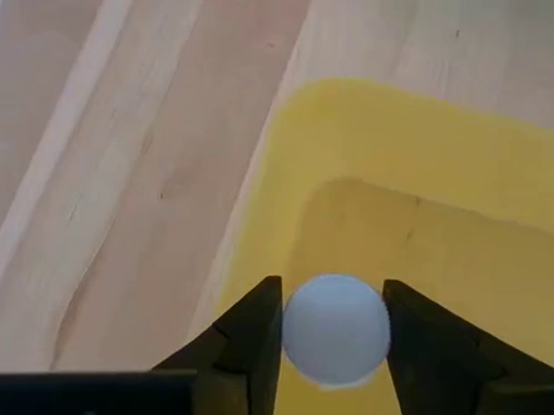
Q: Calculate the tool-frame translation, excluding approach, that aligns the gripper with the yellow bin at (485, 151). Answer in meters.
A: Shift 0.071 meters to the right and 0.028 meters up.
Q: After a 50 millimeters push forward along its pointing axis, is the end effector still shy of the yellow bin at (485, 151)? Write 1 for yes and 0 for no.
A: 1
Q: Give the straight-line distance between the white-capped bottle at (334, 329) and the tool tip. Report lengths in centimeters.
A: Roughly 1.6 centimeters.
